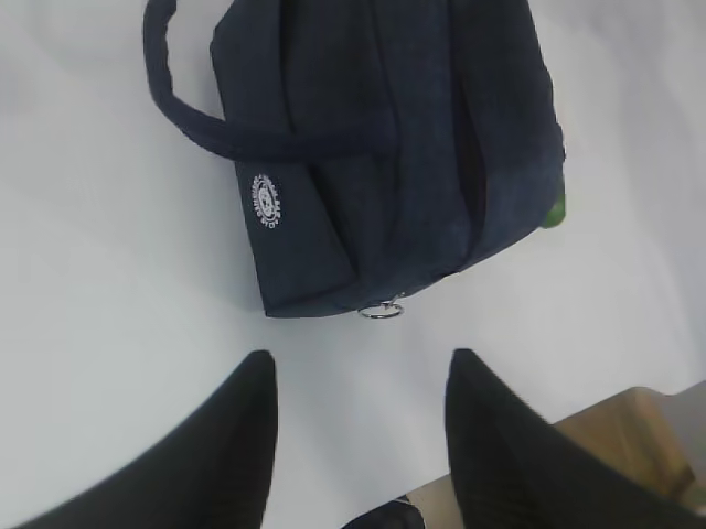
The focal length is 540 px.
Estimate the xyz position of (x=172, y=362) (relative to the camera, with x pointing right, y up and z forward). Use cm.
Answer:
(-10.9, -7.0, 32.9)

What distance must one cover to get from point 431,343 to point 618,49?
1.282 feet

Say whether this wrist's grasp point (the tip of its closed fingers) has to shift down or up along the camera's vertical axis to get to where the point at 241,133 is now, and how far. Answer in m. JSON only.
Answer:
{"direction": "up", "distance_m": 0.089}

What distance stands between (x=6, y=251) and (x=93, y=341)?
0.224ft

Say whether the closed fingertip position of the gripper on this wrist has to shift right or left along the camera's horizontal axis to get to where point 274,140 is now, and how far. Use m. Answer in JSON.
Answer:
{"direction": "left", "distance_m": 0.041}

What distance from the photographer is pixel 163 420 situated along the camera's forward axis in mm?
322

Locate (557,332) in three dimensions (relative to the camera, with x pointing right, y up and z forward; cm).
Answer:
(17.3, -7.2, 46.1)

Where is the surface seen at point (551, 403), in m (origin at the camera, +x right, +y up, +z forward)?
(0.161, -0.128, 0.444)

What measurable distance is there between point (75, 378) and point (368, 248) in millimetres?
185

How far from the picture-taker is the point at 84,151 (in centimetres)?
33.2

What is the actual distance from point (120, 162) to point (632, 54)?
0.524 m

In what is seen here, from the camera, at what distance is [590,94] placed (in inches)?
21.22

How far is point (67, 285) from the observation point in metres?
0.314

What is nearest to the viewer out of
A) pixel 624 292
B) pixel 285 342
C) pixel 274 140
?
pixel 274 140

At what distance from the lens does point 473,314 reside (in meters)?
0.429

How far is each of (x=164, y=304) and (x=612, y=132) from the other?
0.452 metres

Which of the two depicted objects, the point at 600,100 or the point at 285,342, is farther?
the point at 600,100

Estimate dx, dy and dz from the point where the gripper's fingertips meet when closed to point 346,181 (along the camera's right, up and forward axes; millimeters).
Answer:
(-6, 68, 146)

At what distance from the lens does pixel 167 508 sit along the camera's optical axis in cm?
6.4

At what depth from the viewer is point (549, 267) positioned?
1.548 feet

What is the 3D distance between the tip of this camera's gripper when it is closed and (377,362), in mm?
271

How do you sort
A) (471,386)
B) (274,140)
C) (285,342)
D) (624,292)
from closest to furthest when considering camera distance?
(471,386) < (274,140) < (285,342) < (624,292)

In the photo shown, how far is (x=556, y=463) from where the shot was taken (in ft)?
0.247

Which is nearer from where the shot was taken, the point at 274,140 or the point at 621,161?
the point at 274,140

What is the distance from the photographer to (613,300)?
1.627ft

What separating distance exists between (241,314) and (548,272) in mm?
270

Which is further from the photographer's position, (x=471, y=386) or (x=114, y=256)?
(x=114, y=256)
